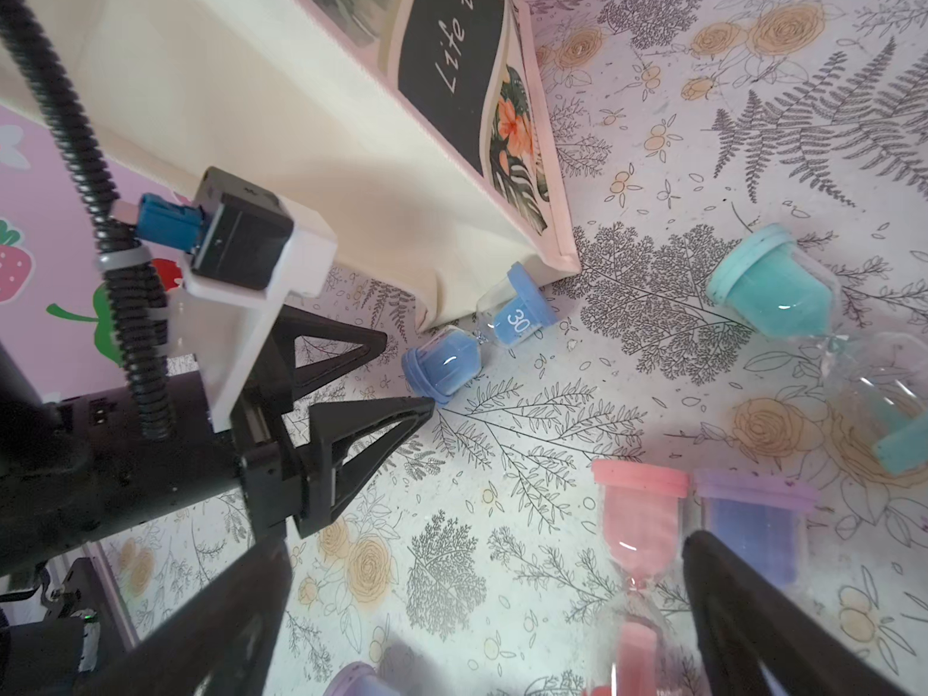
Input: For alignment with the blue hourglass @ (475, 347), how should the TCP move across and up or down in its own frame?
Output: 7 mm left / 39 mm down
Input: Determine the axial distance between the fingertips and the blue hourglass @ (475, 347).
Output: 170 mm
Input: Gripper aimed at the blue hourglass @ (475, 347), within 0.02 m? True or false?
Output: False
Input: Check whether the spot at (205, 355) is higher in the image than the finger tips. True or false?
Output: True
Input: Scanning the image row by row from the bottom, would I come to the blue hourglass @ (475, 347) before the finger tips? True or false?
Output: False
